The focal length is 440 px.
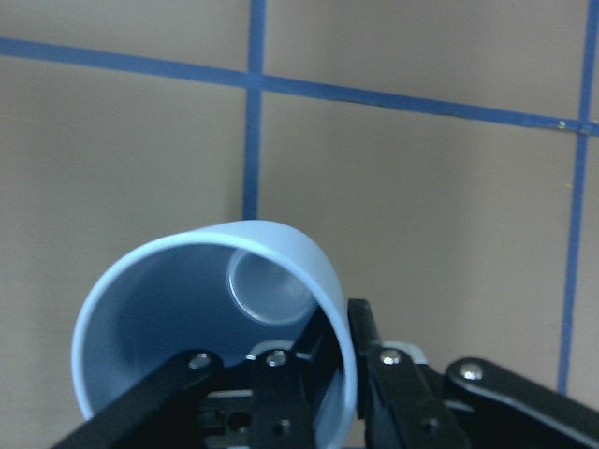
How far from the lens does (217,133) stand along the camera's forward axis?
0.272m

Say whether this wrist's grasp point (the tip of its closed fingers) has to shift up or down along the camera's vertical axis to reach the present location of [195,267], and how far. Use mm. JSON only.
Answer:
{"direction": "up", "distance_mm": 20}

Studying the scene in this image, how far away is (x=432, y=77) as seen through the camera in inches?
11.66

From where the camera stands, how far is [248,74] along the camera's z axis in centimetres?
27.4

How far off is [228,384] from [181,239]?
0.043 m

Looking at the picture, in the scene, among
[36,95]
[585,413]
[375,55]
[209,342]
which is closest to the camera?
[585,413]

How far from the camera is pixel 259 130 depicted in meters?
0.277

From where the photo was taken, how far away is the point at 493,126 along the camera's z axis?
0.305 meters

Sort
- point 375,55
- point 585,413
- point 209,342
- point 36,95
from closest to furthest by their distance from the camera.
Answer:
point 585,413 → point 209,342 → point 36,95 → point 375,55

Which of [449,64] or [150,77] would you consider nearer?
[150,77]

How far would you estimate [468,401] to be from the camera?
0.328ft

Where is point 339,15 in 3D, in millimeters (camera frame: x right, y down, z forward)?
(21, -135, 283)

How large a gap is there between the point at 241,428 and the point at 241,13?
247 mm

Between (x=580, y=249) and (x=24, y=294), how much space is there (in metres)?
0.376

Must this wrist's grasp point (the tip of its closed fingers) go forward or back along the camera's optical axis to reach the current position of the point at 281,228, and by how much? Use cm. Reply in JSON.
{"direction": "forward", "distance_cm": 5.8}

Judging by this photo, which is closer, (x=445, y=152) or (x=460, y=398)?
(x=460, y=398)

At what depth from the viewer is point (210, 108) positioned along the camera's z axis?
0.889ft

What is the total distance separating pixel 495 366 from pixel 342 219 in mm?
186

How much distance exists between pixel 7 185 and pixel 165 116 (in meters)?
0.099

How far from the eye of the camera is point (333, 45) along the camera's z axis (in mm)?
284

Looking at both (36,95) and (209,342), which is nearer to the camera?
(209,342)

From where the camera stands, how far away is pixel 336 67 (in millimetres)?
284

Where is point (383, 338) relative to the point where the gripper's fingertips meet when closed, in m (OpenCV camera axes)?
(0.041, 0.040, 0.140)

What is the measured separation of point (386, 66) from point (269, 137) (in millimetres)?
92

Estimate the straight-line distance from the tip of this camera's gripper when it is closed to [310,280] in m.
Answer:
0.040

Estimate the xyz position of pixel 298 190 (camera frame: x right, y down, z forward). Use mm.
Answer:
(-6, -21, 284)

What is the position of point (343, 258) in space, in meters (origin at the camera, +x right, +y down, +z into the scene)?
(0.025, 0.024, 0.291)
